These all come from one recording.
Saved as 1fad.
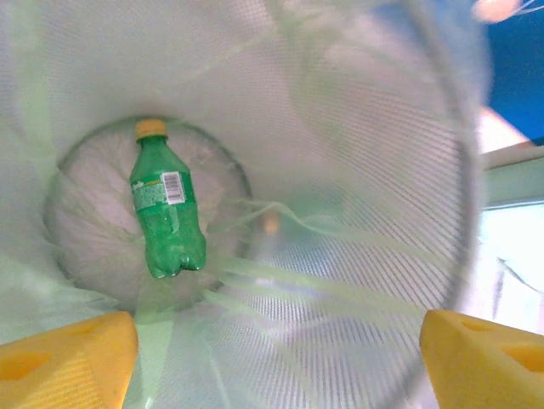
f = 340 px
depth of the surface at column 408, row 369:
0.142 m
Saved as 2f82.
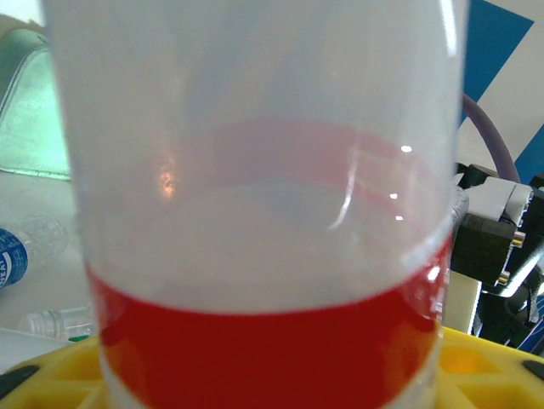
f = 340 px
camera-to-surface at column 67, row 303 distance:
0.388 m
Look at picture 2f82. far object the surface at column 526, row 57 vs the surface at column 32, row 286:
The surface at column 526, row 57
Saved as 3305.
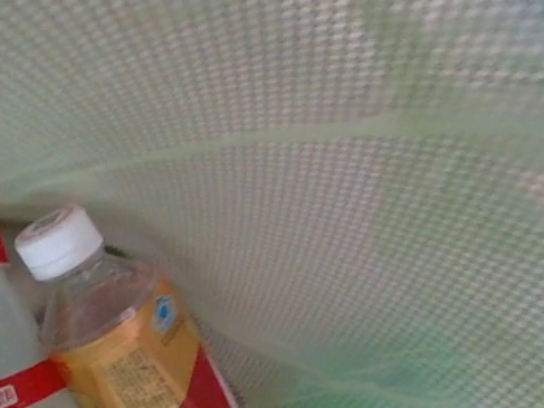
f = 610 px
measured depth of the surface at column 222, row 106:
0.147 m
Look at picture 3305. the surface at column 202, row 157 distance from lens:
0.175 m
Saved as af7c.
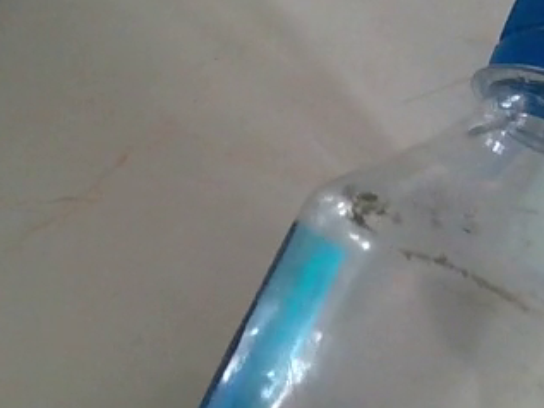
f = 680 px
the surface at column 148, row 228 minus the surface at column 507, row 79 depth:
0.044 m
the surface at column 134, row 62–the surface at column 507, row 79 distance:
0.080 m
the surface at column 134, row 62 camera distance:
0.144 m
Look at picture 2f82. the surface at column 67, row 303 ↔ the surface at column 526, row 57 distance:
0.876 m
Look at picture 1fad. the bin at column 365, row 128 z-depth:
0.223 m
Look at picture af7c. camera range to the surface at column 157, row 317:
0.135 m
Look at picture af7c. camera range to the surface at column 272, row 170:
0.134 m
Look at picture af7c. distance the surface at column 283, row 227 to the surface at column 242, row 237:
0.008 m
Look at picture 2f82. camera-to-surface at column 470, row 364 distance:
0.069 m
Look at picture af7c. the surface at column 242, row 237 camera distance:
0.134 m
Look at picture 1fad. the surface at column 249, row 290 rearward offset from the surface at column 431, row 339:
0.221 m
